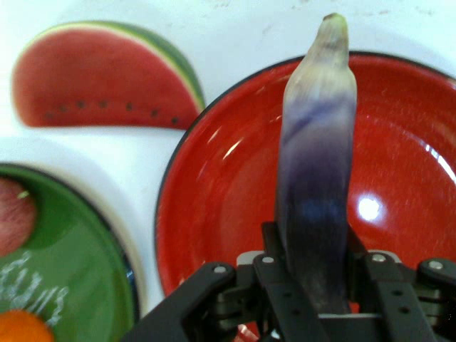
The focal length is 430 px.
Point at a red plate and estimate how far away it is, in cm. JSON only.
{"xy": [216, 199], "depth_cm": 32.0}
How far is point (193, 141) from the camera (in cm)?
29.5
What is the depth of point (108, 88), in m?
0.322
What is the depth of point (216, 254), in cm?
32.1
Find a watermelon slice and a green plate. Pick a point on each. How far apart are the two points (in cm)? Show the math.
Watermelon slice: at (84, 73), depth ≈ 32.5 cm
Green plate: at (70, 274), depth ≈ 34.6 cm
Difference across the image ≈ 15.7 cm
Depth difference = 34.6 - 32.5 = 2.1 cm
Total distance = √(difference across the image² + depth difference²) = √(15.7² + 2.1²) = 15.8 cm
